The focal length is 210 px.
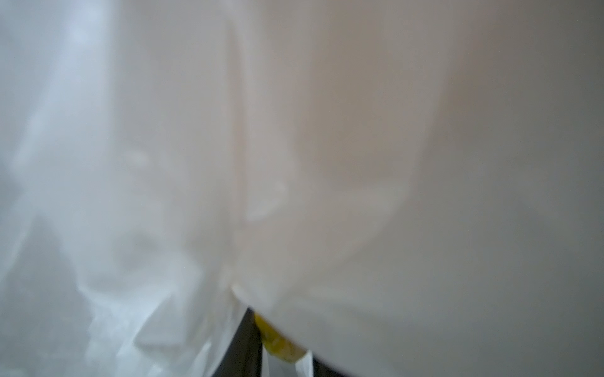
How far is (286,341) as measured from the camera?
82mm

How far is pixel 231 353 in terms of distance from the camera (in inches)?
2.51

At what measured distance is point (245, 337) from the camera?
0.230ft

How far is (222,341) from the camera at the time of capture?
0.12 m

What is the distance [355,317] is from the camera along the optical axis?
4.79 inches

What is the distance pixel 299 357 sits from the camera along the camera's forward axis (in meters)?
0.08

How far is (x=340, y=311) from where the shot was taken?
123mm

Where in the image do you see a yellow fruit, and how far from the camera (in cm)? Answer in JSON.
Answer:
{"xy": [274, 339], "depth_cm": 8.1}

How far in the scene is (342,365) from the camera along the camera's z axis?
5.9cm

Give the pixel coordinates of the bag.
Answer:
(294, 163)
